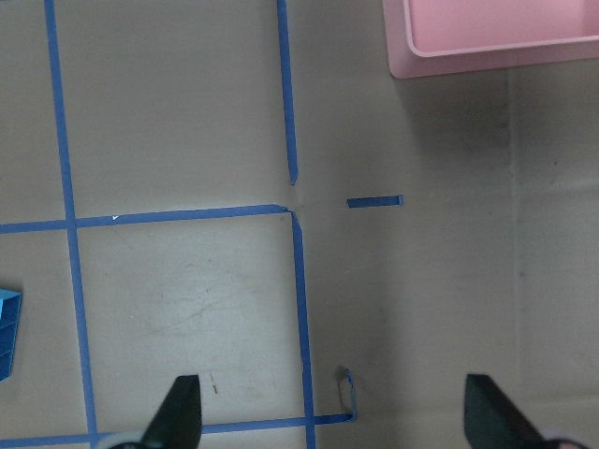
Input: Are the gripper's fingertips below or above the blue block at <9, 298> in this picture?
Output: below
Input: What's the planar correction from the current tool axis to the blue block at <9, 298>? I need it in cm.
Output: 31.7cm left; 5.0cm down
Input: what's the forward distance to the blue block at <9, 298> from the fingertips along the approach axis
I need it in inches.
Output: 11.0in
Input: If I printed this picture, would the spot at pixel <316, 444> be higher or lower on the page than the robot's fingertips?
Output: lower
